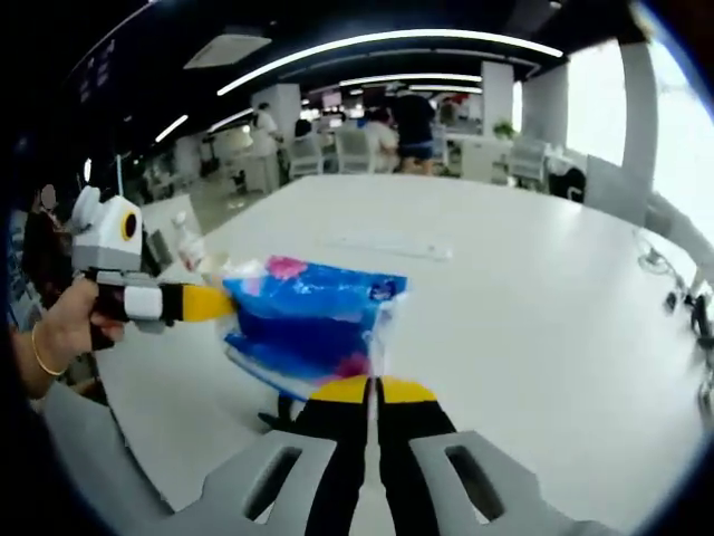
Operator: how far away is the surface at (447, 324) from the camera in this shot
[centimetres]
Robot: 31.6 cm.
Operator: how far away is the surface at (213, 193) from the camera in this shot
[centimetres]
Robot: 409.3 cm.
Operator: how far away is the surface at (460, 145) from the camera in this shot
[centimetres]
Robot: 249.9 cm.
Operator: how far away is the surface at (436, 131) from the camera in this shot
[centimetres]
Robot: 220.8 cm.
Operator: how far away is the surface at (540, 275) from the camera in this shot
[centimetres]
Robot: 37.4 cm.
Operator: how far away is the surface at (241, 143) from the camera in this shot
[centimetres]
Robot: 423.7 cm.
